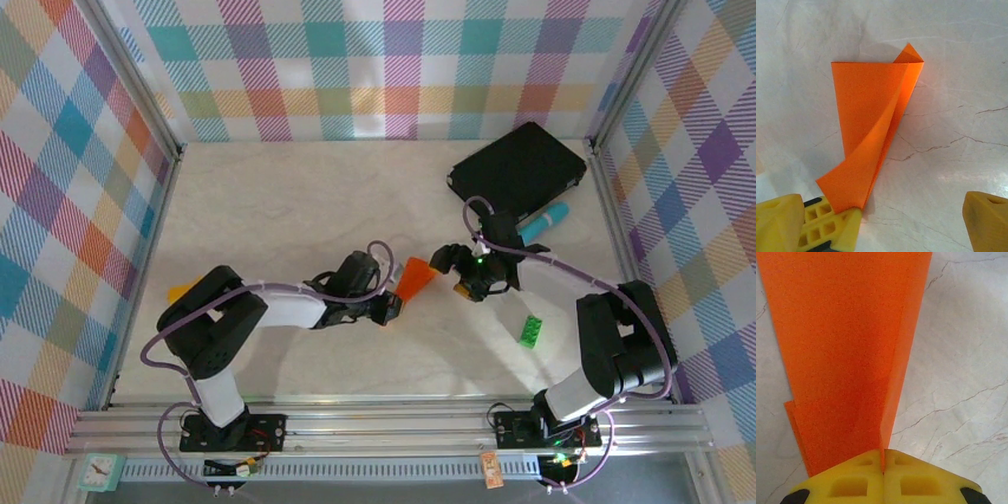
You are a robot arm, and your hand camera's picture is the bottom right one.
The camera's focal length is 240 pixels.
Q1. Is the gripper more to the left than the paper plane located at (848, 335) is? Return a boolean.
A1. false

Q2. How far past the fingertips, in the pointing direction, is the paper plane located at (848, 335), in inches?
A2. approx. 1.5 in

